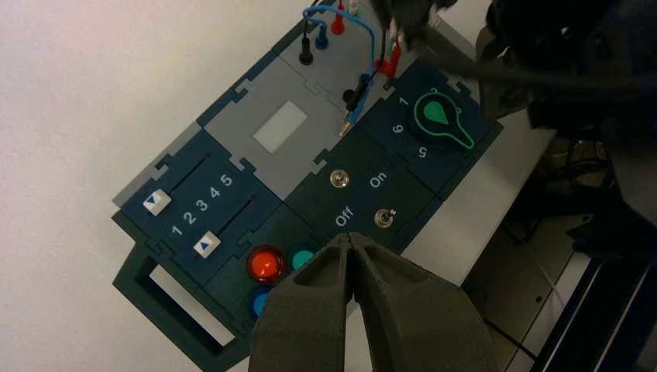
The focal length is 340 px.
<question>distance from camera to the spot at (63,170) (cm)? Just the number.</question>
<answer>36.7</answer>
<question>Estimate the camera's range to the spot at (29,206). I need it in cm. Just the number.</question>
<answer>35.8</answer>
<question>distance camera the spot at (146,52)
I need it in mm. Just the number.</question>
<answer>396</answer>
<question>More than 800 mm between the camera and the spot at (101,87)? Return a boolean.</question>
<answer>false</answer>
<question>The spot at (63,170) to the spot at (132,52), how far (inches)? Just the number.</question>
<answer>6.1</answer>
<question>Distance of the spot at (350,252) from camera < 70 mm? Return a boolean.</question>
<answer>false</answer>
